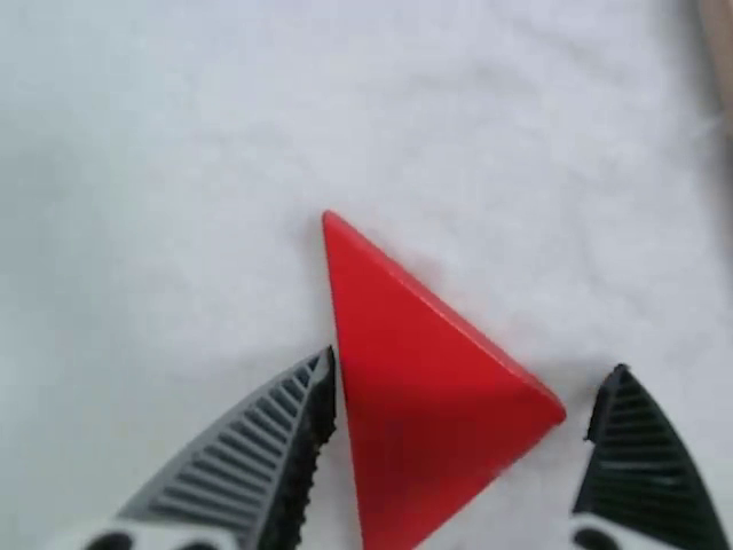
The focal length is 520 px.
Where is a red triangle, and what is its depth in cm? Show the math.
Location: (443, 409)
Opposite edges: (344, 383), (514, 362)
Size in pixels = sqrt((514 - 344)^2 + (383 - 362)^2) = 171 px
Actual size: about 3.9 cm
Distance from the camera = focal length * actual size / size in pixels = 520 * 3.9 / 171 = 11.9 cm
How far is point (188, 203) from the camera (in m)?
0.116
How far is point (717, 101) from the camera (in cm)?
10.1
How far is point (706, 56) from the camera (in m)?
0.099
